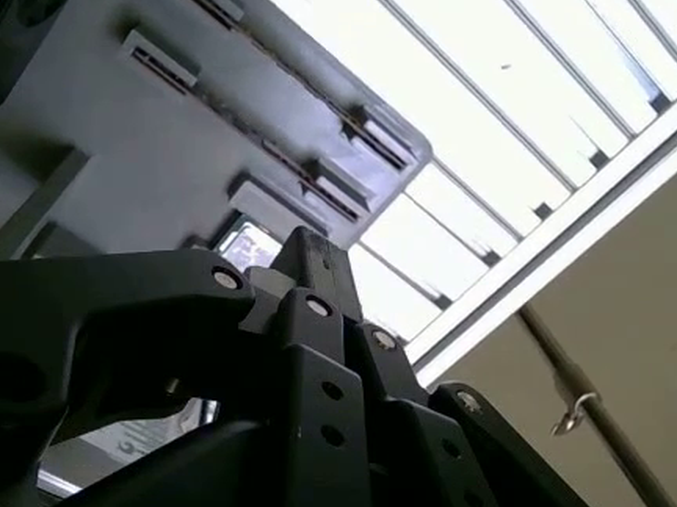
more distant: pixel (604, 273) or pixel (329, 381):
Pixel (604, 273).
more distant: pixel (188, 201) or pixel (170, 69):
Pixel (188, 201).
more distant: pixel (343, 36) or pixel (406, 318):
Pixel (406, 318).
